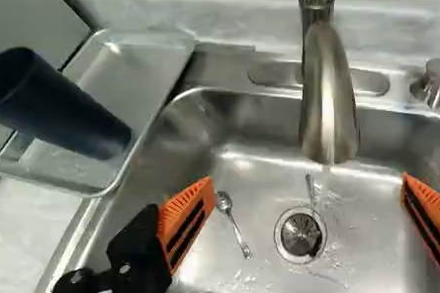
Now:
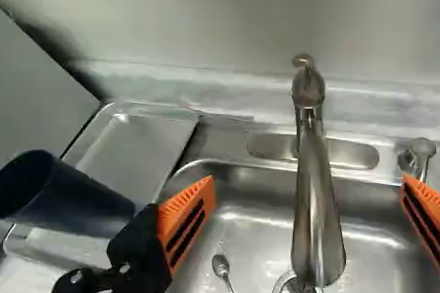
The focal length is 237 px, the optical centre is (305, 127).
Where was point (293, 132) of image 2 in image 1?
[298, 59]
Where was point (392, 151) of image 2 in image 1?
[404, 79]
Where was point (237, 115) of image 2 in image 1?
[237, 44]
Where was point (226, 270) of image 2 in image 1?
[229, 205]
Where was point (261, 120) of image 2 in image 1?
[263, 49]
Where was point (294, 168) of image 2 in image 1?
[298, 95]
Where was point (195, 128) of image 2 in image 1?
[191, 56]
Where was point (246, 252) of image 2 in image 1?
[249, 189]
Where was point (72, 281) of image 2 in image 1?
on the gripper
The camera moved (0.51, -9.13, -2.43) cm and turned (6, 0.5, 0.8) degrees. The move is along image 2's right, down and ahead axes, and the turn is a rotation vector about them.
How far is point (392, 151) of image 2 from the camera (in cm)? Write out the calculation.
In image 1: (404, 79)
Lens distortion: small
With the camera's turn undone = (404, 79) rotated by (-6, -0.5, -0.8) degrees = (400, 103)
Disparity in y = 103 - 151 = -48 px
Pixels from centre = 103 - 127 = -24 px
Depth = (focal length × move down - pixels from centre × move ahead) / disparity = (237 × (-9.13) - (-24) × (-2.43)) / (-48) = (-2163.81 - 58.32) / (-48) = -2222.13 / (-48) = 46.3 cm
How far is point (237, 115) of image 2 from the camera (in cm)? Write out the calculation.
In image 1: (237, 44)
Lens distortion: small
With the camera's turn undone = (237, 44) rotated by (-6, -0.5, -0.8) degrees = (236, 72)
Disparity in y = 72 - 115 = -43 px
Pixels from centre = 72 - 127 = -55 px
Depth = (focal length × move down - pixels from centre × move ahead) / disparity = (237 × (-9.13) - (-55) × (-2.43)) / (-43) = (-2163.81 - 133.65) / (-43) = -2297.46 / (-43) = 53.4 cm
